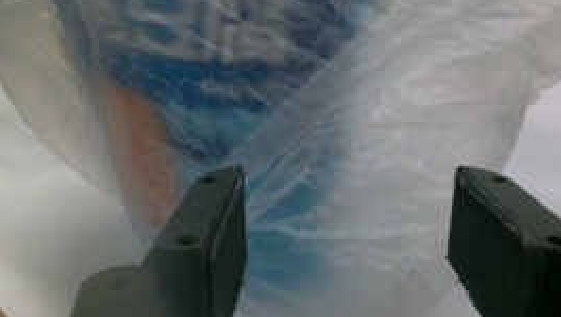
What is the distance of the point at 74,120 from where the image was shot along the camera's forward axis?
0.25 m

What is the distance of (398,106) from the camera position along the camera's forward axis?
0.14m

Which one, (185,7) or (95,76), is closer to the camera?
(185,7)

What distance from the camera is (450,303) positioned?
0.22 m

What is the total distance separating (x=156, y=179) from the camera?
0.733ft

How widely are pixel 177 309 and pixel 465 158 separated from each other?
0.10m

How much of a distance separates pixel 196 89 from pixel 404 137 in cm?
9.0

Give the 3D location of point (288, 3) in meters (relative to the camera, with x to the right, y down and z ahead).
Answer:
(0.003, -0.053, 0.156)

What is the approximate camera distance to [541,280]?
6.6 cm

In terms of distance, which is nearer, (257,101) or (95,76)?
(257,101)

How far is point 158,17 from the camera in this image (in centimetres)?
18.6

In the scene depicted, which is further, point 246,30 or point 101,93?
point 101,93

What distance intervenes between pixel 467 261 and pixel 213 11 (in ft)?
0.42

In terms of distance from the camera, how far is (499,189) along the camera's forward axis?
0.09 m

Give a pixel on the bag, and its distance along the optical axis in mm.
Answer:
(347, 131), 144 mm

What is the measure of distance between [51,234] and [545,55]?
0.977ft

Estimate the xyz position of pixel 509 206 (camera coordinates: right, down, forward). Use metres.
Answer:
(0.041, 0.009, 0.079)

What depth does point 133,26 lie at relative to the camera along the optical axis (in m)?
0.19
